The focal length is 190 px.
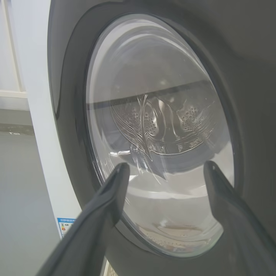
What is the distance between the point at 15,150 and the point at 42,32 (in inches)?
37.39

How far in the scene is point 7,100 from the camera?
4.586ft

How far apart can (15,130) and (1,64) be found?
39.4cm

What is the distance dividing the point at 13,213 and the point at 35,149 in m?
0.45

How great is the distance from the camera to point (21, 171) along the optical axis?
0.96 metres

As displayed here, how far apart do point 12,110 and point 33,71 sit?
1.24 metres

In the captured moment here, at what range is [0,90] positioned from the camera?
1.30 m

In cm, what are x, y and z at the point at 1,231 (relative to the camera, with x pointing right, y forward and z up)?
(-44.0, 68.1, -30.2)

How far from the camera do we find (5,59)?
46.96 inches

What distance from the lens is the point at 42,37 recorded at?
1.142ft

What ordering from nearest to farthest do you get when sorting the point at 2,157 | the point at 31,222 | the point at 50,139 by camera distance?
the point at 50,139, the point at 31,222, the point at 2,157

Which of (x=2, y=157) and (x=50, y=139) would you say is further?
(x=2, y=157)

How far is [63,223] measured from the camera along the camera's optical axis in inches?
22.12

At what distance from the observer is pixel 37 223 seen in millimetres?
707

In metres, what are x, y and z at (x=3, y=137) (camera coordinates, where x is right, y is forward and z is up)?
(-0.789, 1.251, 0.005)

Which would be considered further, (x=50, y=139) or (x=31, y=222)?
(x=31, y=222)

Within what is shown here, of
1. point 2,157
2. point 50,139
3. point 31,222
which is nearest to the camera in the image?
point 50,139

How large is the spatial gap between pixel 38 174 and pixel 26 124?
500 mm

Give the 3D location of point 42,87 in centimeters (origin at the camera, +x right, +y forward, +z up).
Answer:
(-18.1, 39.3, 9.7)

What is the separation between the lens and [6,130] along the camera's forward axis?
129.5cm

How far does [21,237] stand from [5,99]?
105.8cm

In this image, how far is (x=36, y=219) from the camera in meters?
0.72
